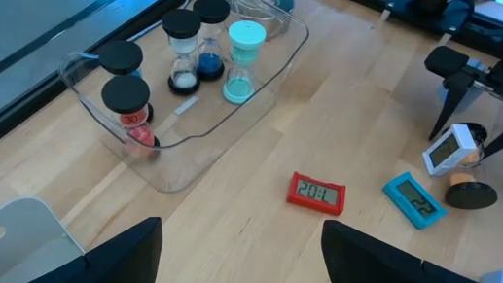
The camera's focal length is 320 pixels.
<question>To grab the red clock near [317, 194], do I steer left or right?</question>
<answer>right</answer>
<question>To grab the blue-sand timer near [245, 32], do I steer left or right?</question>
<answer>right</answer>
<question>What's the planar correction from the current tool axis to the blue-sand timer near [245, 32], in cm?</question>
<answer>right: 2.9, up: 8.9</answer>
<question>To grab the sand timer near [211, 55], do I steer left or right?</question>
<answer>left</answer>
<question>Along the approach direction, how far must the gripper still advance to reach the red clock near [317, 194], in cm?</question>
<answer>23.9</answer>
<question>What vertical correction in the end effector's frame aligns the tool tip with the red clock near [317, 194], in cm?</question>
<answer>down: 8.8</answer>
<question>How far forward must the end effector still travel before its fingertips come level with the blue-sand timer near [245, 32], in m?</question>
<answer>0.306</answer>
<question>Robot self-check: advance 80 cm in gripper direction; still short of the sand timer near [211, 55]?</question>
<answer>Nope</answer>
